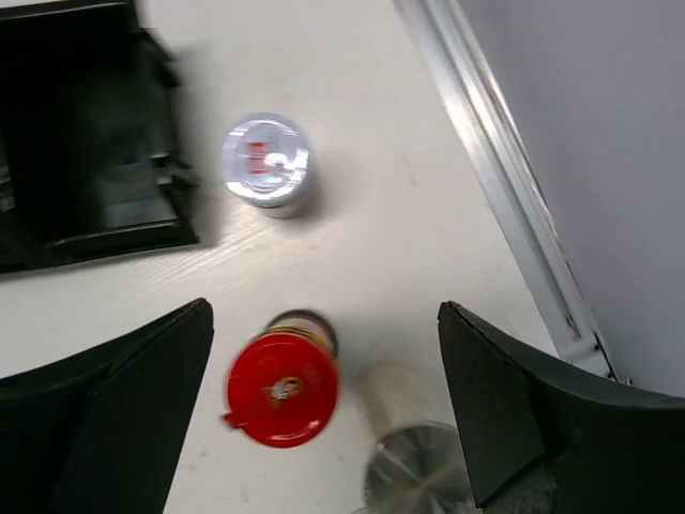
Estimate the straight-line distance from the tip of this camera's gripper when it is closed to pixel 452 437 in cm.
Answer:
12.5

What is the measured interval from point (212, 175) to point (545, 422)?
1.144 feet

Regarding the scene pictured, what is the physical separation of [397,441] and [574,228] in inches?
10.70

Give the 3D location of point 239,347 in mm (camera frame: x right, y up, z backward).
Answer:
(-92, -74, -370)

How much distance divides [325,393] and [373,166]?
0.694ft

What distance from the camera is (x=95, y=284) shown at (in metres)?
0.366

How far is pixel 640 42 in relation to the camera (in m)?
0.247

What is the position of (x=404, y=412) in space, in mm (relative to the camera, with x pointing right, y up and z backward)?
(55, -133, -373)

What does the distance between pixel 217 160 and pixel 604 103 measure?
1.000 ft

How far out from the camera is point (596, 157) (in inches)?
12.60

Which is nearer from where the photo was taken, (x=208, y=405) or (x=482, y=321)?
(x=482, y=321)

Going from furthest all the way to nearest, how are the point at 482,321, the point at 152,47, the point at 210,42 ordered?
the point at 210,42 → the point at 152,47 → the point at 482,321

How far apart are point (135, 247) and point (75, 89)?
0.156m

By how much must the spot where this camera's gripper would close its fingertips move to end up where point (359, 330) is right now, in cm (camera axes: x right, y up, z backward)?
(2.1, -4.3, -22.3)

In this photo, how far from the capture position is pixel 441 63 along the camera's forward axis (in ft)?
1.245

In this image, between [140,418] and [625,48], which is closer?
[140,418]

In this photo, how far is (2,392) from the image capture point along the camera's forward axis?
68mm

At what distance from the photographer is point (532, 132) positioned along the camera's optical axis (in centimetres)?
37.6

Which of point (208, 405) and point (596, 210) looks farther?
point (208, 405)

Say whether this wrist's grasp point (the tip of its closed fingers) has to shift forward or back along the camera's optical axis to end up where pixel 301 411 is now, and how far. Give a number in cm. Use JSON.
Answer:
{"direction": "forward", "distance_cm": 8.7}

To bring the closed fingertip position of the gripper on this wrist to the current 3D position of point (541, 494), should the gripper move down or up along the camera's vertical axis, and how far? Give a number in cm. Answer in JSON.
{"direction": "down", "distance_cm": 2.5}

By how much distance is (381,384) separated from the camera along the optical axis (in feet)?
1.224

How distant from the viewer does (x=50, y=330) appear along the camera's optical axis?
1.200 ft

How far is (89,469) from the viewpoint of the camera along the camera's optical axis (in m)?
0.078

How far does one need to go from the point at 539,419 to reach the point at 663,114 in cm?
27.1

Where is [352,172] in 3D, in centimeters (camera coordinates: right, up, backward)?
(0.9, 8.0, -37.1)

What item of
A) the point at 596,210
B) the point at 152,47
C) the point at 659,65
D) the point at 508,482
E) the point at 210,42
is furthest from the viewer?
the point at 210,42
